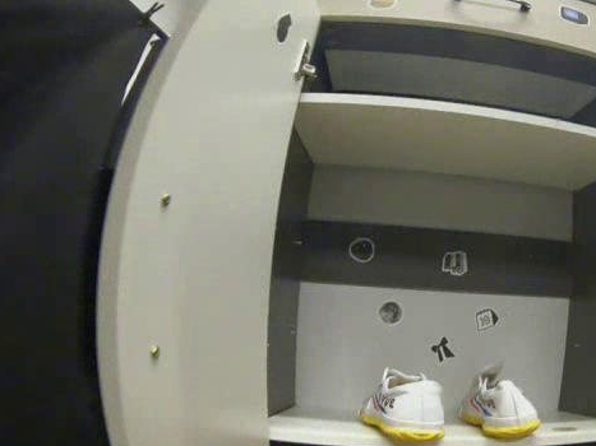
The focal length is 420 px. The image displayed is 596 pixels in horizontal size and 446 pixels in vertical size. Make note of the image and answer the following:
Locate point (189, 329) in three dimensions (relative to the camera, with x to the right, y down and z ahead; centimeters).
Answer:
(-7.3, 7.2, 25.0)

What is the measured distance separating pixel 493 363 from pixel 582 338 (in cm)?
16.4

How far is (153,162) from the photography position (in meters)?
0.208

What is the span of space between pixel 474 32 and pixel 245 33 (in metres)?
0.335

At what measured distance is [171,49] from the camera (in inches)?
8.37

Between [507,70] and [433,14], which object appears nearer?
[433,14]

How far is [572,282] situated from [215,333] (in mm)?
594

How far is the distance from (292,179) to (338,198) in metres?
0.152

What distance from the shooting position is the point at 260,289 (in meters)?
0.396

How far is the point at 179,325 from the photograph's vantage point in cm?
23.7

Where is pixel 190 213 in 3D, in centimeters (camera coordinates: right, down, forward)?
(-6.9, -0.9, 25.5)

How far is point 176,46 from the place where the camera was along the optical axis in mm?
213

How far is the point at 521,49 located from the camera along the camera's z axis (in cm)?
46.1

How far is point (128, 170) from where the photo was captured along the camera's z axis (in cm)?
19.5

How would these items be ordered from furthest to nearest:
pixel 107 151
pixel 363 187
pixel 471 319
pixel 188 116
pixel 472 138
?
pixel 107 151 > pixel 363 187 > pixel 471 319 > pixel 472 138 > pixel 188 116

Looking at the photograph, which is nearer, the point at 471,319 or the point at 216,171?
the point at 216,171

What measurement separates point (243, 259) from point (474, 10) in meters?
0.461

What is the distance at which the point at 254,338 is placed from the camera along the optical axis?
376 millimetres

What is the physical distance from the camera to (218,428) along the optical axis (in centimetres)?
27.2

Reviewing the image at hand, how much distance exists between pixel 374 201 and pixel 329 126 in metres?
0.196

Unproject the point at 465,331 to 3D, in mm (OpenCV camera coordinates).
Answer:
(273, 205, 609)

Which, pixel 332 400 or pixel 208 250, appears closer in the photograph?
pixel 208 250

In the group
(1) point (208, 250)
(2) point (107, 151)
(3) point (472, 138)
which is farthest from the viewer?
(2) point (107, 151)
